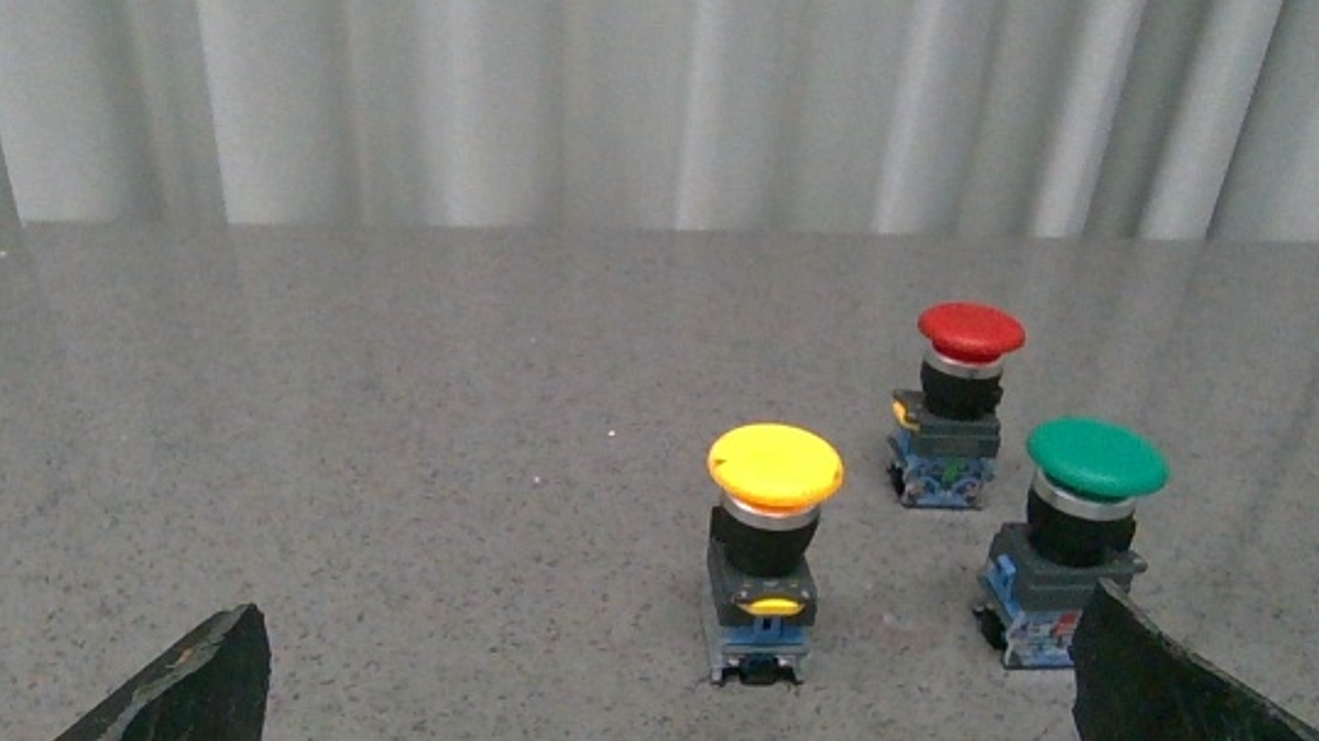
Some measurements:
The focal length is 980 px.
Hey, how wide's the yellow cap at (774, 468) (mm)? About 38 millimetres, judging by the image.
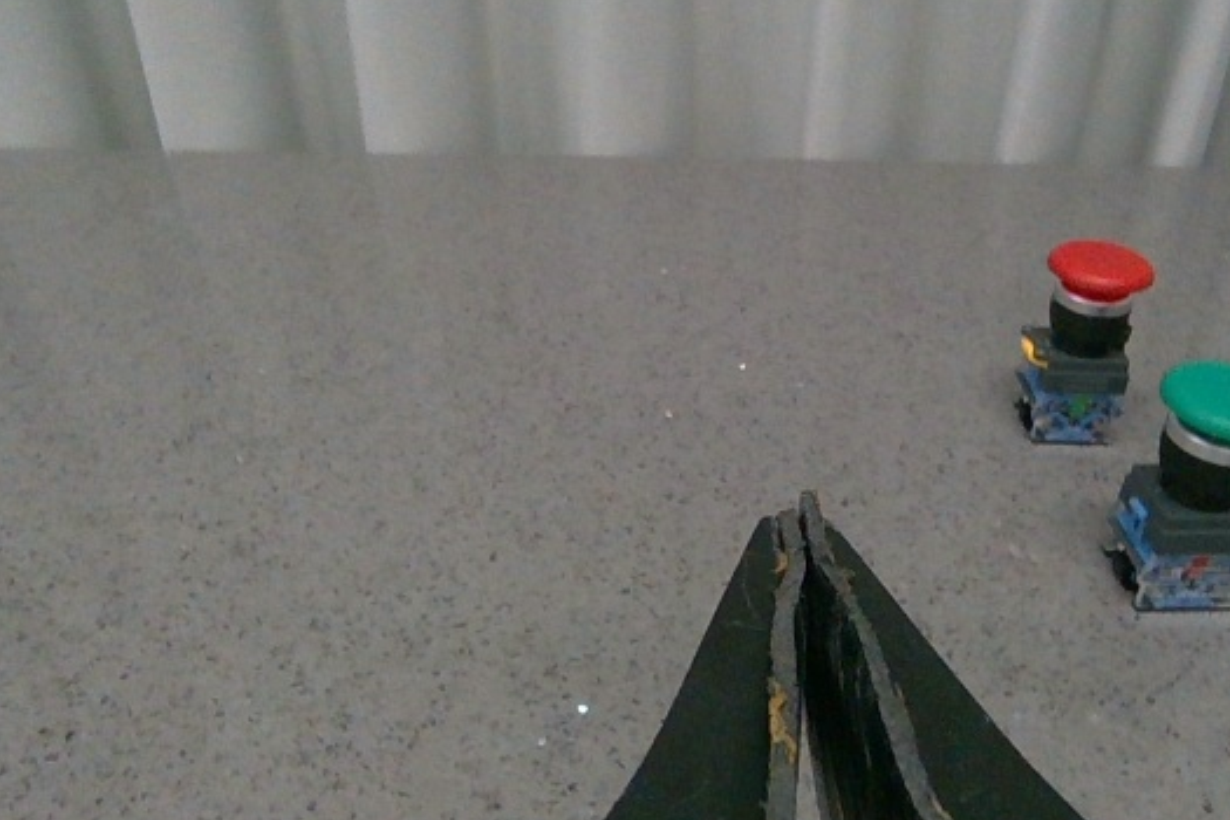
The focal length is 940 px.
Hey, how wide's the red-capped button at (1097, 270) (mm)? About 36 millimetres, judging by the image.
